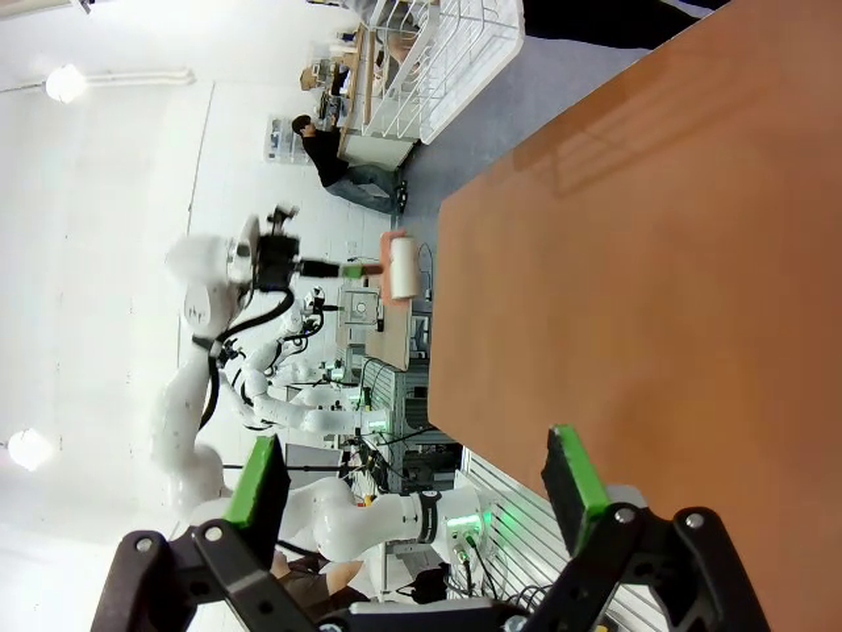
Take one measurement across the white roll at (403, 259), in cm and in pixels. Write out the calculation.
Physical size ~ 10.4 cm
Opposite edges: (402, 237), (405, 298)
Size in the image = sqrt((405 - 402)**2 + (298 - 237)**2) = 61 px
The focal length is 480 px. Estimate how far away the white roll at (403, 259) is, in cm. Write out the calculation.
Distance = focal length * physical size / size in the image = 480 * 10.4 / 61 = 81.8 cm
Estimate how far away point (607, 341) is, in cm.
58.5
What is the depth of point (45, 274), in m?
3.15
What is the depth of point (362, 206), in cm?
409.2
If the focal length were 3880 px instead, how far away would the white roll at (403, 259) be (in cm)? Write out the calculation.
Distance = focal length * physical size / size in the image = 3880 * 10.4 / 61 = 661.5 cm
